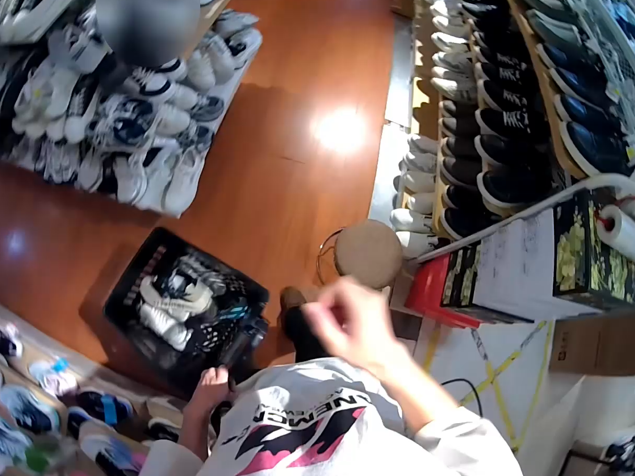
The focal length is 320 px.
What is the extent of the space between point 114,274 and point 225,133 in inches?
32.93

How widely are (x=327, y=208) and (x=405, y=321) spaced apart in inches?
25.44

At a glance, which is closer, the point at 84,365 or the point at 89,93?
the point at 89,93

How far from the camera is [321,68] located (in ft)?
5.252

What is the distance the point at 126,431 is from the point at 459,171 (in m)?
1.451

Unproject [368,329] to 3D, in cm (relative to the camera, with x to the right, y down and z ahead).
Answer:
(5.5, 9.6, 32.6)

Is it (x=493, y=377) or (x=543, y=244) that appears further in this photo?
(x=493, y=377)

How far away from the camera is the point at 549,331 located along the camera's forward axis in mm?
1439

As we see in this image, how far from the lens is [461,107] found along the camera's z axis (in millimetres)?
1111

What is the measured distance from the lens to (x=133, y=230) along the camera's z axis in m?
1.339

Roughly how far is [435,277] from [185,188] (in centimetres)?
101.5

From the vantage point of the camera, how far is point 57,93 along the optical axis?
577 millimetres

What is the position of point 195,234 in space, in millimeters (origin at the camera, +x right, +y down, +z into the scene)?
(-521, -15, 1309)

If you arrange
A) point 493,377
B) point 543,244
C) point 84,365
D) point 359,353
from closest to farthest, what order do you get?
point 359,353
point 543,244
point 84,365
point 493,377

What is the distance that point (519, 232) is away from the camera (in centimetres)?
72.8

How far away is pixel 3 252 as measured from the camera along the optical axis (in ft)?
4.336

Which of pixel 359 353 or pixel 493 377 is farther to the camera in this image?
pixel 493 377

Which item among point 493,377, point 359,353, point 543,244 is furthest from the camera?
point 493,377

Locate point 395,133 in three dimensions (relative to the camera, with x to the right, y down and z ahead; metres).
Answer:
(0.413, -0.536, 1.570)

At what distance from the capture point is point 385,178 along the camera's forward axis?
4.930ft

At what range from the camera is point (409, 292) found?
1.399 m

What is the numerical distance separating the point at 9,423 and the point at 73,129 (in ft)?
3.019

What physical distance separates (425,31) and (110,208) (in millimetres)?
2109
